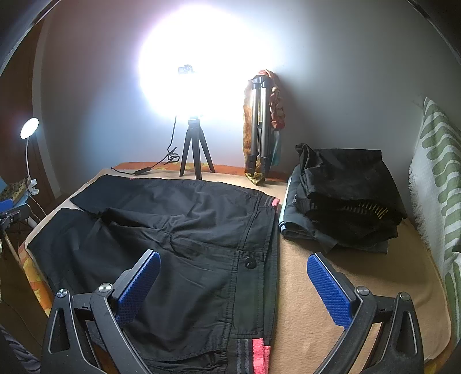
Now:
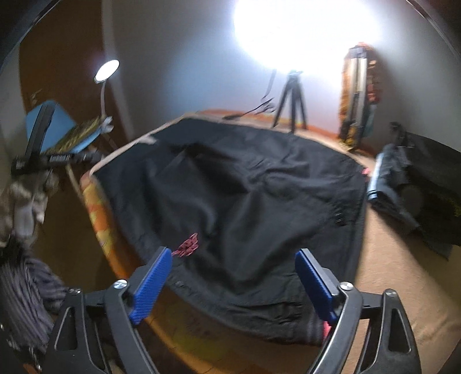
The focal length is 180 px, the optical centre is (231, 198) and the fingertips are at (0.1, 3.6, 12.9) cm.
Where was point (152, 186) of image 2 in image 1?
[78, 260]
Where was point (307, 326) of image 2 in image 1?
[236, 367]
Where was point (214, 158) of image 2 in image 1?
[125, 225]
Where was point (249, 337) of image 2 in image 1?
out of view
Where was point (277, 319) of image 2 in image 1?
[208, 366]
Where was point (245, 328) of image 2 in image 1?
out of view
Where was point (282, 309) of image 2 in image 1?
[209, 358]
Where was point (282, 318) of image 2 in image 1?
[212, 364]
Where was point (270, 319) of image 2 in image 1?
[200, 368]
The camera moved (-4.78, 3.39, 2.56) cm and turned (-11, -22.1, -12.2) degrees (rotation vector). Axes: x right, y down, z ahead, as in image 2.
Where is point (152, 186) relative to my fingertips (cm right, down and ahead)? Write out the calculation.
Match in image 1: (78, 260)
Lens distortion: too large to triangulate
Depth by eye ≈ 31.5 cm
Right of the camera ≈ -14.9 cm
Down from the camera ≈ -2.2 cm
From the fingertips = (right, down, depth) - fingertips = (-14.9, -2.2, 31.5) - (0.1, 3.6, 12.9) = (-15.0, -5.8, 18.6) cm
Is that point where the fingertips would close? no
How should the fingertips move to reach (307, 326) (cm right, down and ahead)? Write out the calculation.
Match in image 1: (236, 367)
Lens distortion: too large to triangulate
Depth by eye ≈ 11.7 cm
Right of the camera ≈ 6.7 cm
Down from the camera ≈ 11.3 cm
From the fingertips = (right, down, depth) - fingertips = (6.7, 11.3, 11.7) - (0.1, 3.6, 12.9) = (6.6, 7.7, -1.2) cm
Is that point where the fingertips would close? no
